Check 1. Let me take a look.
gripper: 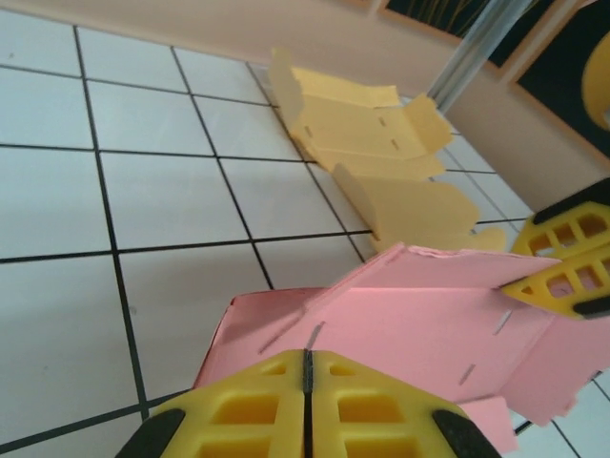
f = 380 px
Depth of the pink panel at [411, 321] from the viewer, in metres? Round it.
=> The depth is 0.18 metres.
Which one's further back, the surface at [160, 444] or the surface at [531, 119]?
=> That's the surface at [531, 119].
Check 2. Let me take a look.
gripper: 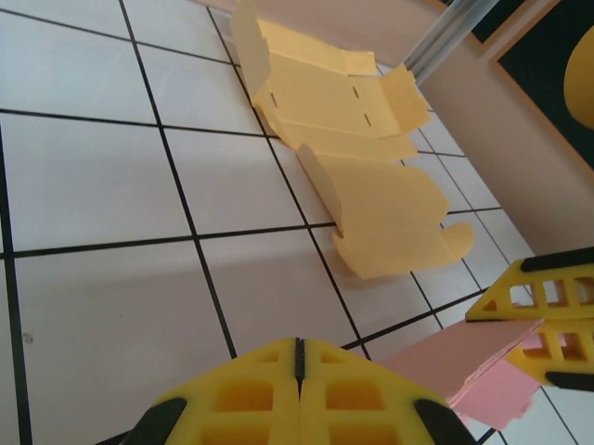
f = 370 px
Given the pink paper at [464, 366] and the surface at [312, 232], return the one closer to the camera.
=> The pink paper at [464, 366] is in front.
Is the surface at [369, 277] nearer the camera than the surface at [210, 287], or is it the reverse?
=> The surface at [210, 287] is closer.
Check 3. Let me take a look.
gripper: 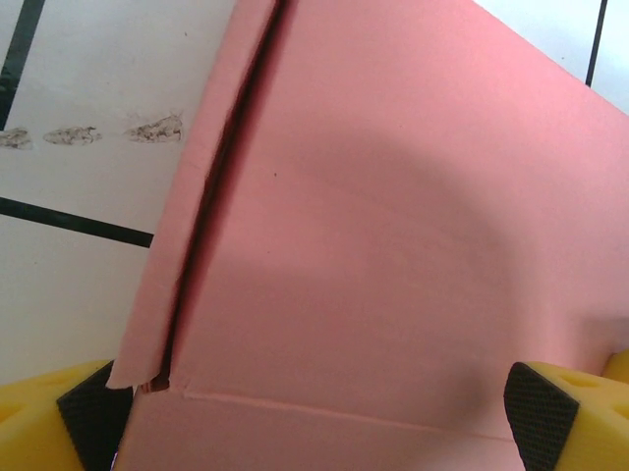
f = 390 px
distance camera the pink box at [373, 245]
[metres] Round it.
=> 0.08 metres, roughly.
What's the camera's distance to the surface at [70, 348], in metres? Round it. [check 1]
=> That's 0.20 metres.
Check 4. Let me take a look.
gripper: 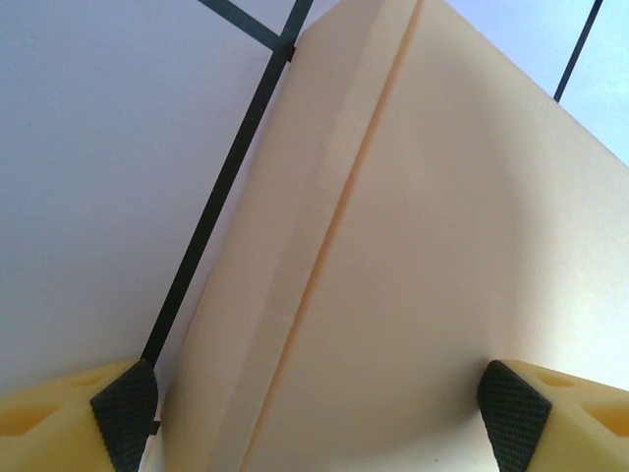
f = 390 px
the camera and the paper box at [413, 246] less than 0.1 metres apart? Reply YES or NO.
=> YES
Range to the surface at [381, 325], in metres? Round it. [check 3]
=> Around 0.08 metres.
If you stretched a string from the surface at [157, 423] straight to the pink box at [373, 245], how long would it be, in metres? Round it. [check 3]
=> About 0.05 metres apart.
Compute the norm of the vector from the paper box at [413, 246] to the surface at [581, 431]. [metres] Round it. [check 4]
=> I get 0.04 metres.
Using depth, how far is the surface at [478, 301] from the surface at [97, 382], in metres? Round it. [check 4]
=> Roughly 0.08 metres in a straight line.
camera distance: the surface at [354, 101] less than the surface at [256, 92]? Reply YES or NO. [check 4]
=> YES
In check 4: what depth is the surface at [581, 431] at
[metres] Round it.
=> The depth is 0.06 metres.
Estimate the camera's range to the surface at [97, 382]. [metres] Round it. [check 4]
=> Somewhere near 0.08 metres.
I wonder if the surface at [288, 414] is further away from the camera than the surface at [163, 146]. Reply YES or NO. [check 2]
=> NO
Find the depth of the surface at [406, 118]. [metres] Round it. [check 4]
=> Roughly 0.07 metres.
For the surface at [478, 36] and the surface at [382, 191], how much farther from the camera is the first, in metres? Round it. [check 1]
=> The surface at [478, 36] is 0.26 metres farther back.
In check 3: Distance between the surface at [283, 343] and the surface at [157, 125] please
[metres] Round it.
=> About 0.07 metres apart.
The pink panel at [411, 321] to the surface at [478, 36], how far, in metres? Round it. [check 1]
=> Best guess: 0.70 metres.
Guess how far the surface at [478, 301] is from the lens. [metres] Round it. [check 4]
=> Roughly 0.08 metres from the viewpoint.
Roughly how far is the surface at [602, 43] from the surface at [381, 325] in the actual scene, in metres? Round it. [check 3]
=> It comes to 0.19 metres.
